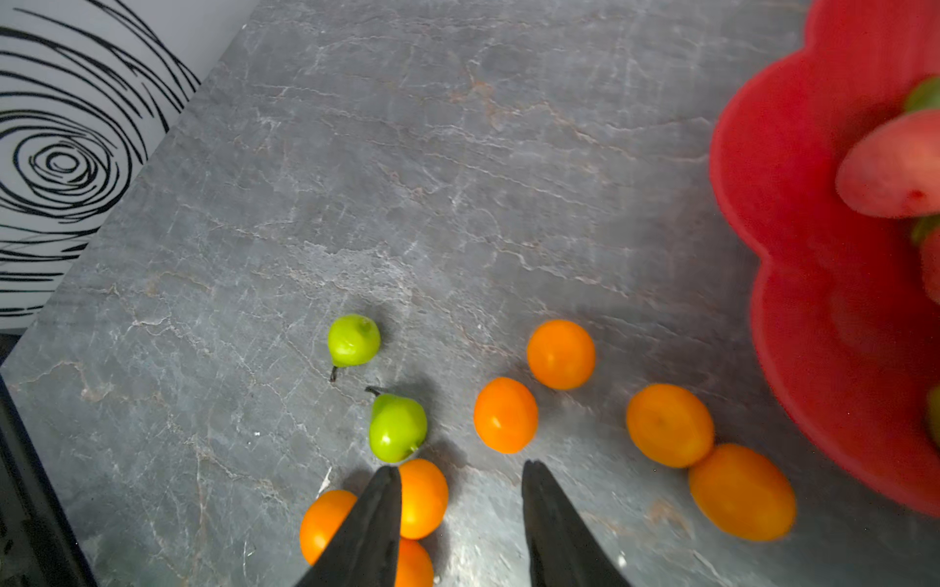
1. Quick one: is the green pear at (399, 420) under 0.01m wide? Reply YES or NO.
NO
2. I want to know how far the red bowl at (843, 314) is from the camera. Answer in meters.
0.150m
3. what depth is the green pear at (399, 420) at
Answer in meters.
0.169m
